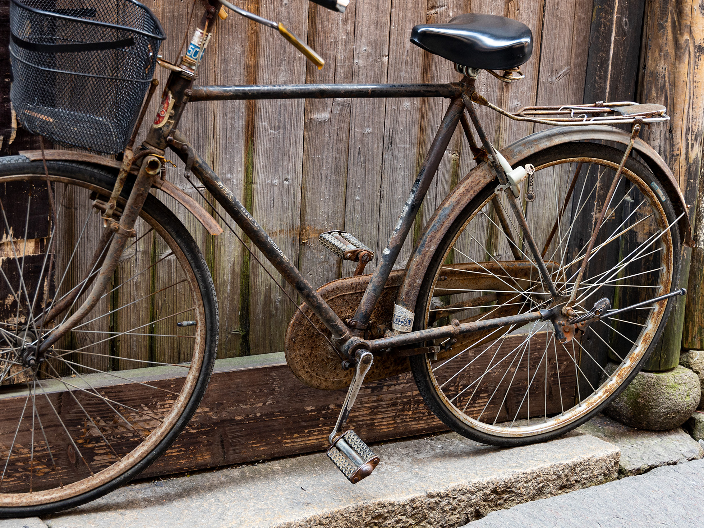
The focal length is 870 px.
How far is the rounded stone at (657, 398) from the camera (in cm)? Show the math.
Edges: (603, 412), (700, 398)
Physical size ≈ 38.6 cm
Apparent size = √((700 − 603)² + (412 − 398)²) = 98 px
Depth = focal length × physical size ÷ apparent size = 870 × 38.6 ÷ 98 = 342.7 cm
